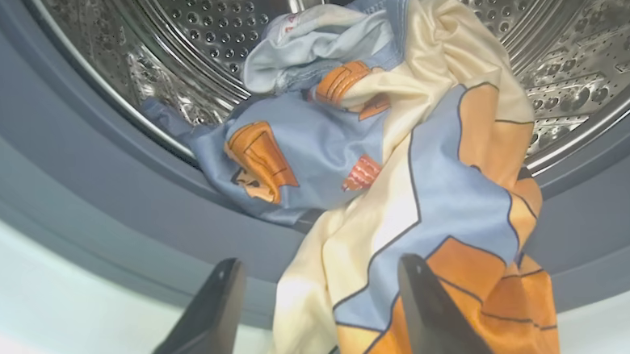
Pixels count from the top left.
distance camera the spot at pixel (268, 182)
[1] 19.9 centimeters [2] 11.7 centimeters [3] 6.9 centimeters [4] 33.9 centimeters
Answer: [1] 19.9 centimeters
I want the one farther from the camera, the spot at pixel (328, 148) or the spot at pixel (434, 232).
[1] the spot at pixel (328, 148) [2] the spot at pixel (434, 232)
Answer: [1] the spot at pixel (328, 148)
What's the z-distance of the spot at pixel (459, 172) from the camera?
[1] 5.4 centimeters [2] 11.0 centimeters [3] 15.8 centimeters [4] 7.7 centimeters
Answer: [3] 15.8 centimeters
